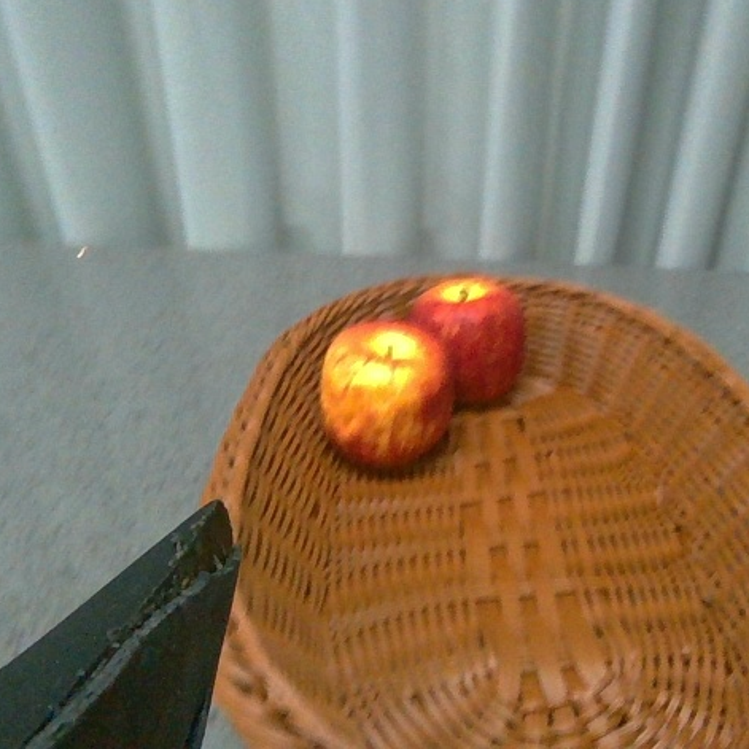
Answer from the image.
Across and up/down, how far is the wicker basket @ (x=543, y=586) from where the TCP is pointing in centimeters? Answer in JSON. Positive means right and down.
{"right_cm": 4.0, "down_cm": 14.1}
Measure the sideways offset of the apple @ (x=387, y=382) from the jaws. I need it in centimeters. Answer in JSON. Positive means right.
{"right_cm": -2.7}
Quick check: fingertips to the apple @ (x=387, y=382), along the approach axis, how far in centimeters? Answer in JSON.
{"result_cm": 17.6}
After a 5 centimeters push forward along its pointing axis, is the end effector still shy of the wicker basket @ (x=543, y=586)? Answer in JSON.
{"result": true}
